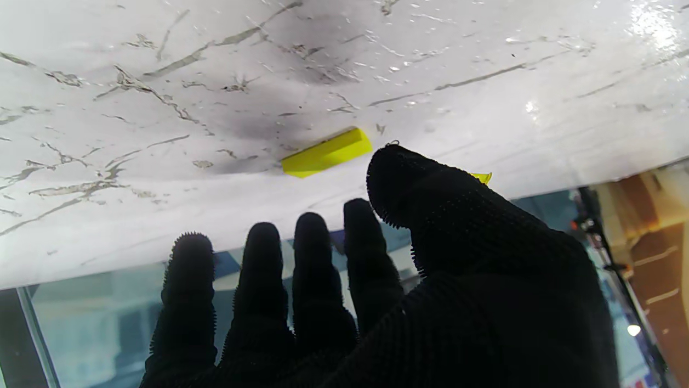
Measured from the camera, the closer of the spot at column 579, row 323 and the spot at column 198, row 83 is the spot at column 579, row 323.
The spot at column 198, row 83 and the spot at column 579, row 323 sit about one hundred seven millimetres from each other.
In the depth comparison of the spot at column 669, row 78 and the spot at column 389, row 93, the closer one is the spot at column 389, row 93.
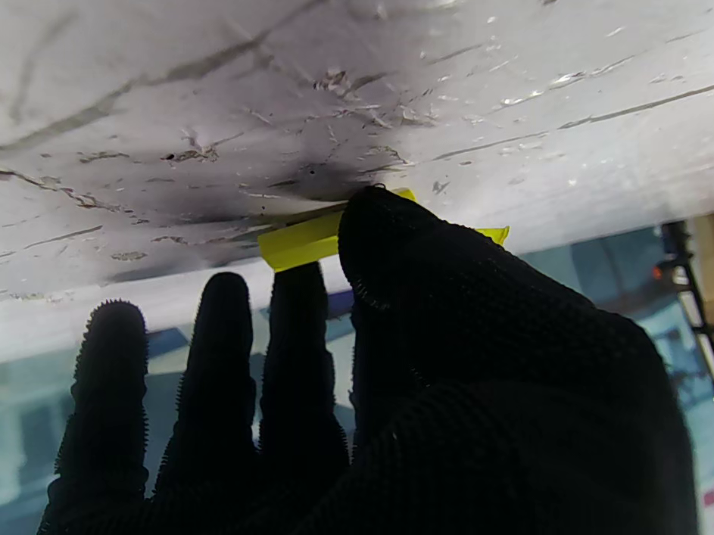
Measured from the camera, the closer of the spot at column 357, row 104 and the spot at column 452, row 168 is the spot at column 357, row 104.
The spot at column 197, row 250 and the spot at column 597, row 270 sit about nine hundred twenty-six millimetres from each other.
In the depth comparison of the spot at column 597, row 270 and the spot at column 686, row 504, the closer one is the spot at column 686, row 504.
